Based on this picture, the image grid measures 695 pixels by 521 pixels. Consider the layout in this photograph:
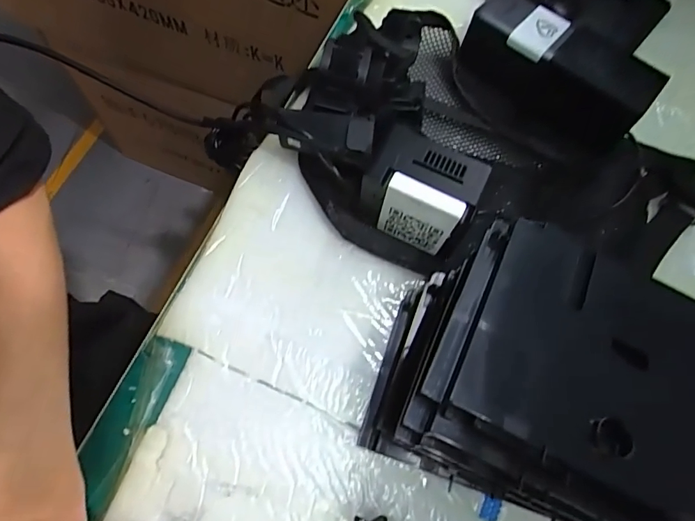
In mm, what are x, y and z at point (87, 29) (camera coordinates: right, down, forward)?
(-406, -360, 710)

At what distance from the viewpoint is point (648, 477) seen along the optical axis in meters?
0.217

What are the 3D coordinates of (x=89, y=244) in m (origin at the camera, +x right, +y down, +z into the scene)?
(-0.592, -0.036, 1.042)

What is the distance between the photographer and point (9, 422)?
248 mm

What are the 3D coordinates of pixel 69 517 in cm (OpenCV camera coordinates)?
(-14.7, 13.6, 24.1)

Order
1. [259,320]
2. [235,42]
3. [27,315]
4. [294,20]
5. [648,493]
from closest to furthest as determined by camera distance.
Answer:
[648,493] → [27,315] → [259,320] → [294,20] → [235,42]

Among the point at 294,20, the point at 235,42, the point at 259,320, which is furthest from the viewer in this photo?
the point at 235,42

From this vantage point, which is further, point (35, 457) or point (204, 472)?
point (204, 472)

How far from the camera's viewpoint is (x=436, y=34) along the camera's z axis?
1.340 feet

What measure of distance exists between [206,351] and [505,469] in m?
0.207

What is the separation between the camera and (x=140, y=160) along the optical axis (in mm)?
1144

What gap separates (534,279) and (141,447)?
27.1 centimetres

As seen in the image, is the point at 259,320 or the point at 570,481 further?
the point at 259,320

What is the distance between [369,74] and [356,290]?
0.164 m

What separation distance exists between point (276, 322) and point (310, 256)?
5.7cm

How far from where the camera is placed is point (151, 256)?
1.061m

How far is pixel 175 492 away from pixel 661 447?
0.920ft

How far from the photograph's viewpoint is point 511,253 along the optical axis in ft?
0.861

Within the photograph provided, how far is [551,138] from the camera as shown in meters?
0.368

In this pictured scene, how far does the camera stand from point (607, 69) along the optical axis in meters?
0.364

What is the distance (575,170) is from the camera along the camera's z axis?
0.361 metres

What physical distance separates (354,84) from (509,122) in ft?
0.449

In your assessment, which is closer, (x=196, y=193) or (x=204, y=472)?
(x=204, y=472)
